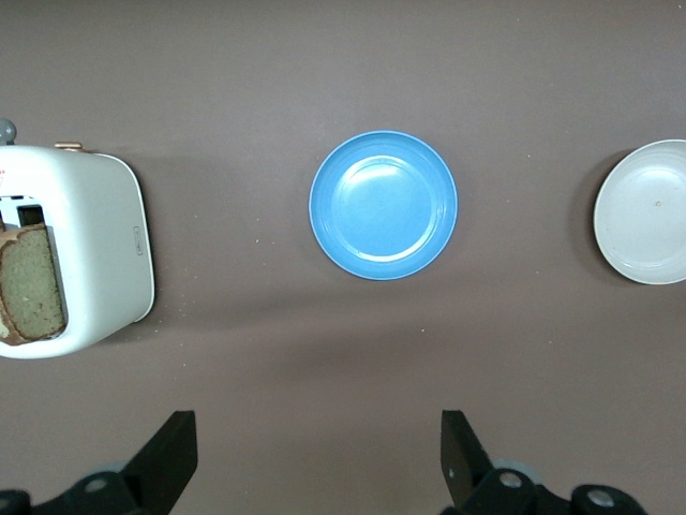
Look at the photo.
If a hand at the photo's centre reaches for the bread slice at 32,313, does it go left or right? Answer: left
Suppose a toy car drives from the bread slice at 32,313 straight to the photo's right side. Does it have to cross the middle of the photo? Answer: yes
